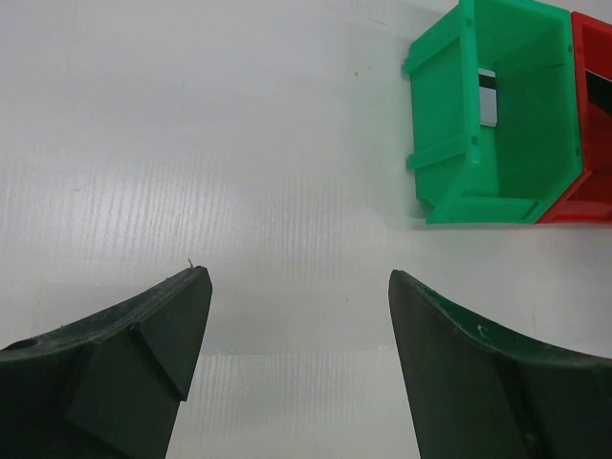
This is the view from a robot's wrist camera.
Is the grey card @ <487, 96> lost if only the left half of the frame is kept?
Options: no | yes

yes

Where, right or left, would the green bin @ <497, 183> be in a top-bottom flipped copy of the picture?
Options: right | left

right

